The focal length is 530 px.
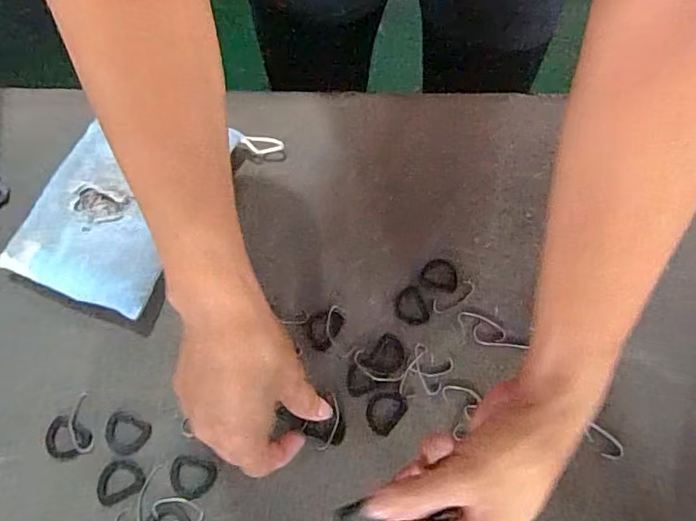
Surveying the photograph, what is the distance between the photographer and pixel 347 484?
35.1 centimetres

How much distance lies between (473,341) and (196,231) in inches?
8.27

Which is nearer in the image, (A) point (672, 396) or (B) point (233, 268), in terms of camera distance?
(B) point (233, 268)

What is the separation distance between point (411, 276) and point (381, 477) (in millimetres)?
142

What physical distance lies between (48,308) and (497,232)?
1.114 ft

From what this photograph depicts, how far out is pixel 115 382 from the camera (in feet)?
1.267

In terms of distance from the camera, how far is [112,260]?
393 mm

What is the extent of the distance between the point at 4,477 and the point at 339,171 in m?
0.315

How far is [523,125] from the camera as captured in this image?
0.422 m

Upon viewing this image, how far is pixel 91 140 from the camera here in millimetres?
421

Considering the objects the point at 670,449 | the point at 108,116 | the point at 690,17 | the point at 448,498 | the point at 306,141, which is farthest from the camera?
the point at 306,141

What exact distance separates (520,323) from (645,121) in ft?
0.620

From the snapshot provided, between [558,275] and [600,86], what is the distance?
3.64 inches

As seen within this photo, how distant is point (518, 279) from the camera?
393 mm

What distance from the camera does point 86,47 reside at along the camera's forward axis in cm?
26.3

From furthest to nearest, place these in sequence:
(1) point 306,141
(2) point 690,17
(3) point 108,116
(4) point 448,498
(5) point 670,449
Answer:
(1) point 306,141 → (5) point 670,449 → (3) point 108,116 → (4) point 448,498 → (2) point 690,17

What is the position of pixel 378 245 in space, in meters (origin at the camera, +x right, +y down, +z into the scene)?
(0.025, -0.012, 0.409)

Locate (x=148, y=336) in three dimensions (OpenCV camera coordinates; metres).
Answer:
(-0.142, 0.054, 0.394)

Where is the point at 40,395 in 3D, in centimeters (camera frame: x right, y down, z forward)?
(-21.3, 9.4, 38.7)

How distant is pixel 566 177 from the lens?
26.3 centimetres

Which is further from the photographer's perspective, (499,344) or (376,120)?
(376,120)

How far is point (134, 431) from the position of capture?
0.373m
